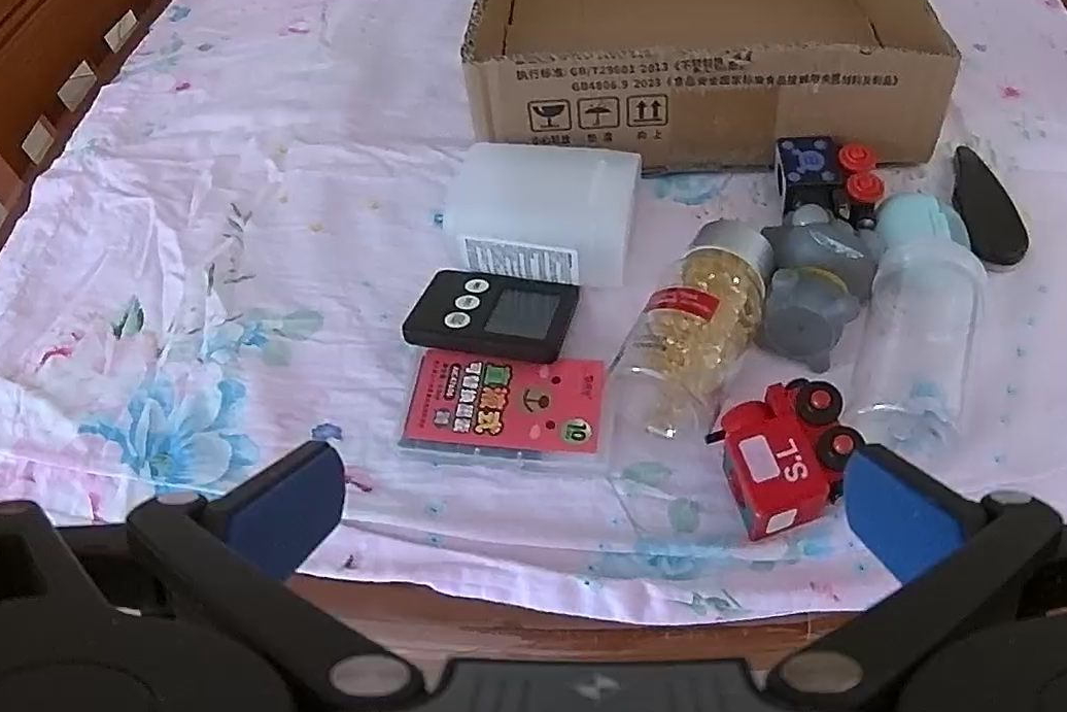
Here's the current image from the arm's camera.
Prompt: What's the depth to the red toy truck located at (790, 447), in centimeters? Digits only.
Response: 27.1

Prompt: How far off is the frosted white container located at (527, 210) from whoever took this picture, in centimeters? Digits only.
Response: 33.7

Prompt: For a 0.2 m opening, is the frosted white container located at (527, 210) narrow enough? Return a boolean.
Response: True

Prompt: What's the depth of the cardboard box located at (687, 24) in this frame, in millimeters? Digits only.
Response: 483

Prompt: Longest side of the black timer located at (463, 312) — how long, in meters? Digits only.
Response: 0.069

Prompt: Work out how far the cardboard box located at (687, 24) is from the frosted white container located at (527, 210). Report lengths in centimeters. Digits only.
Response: 21.8

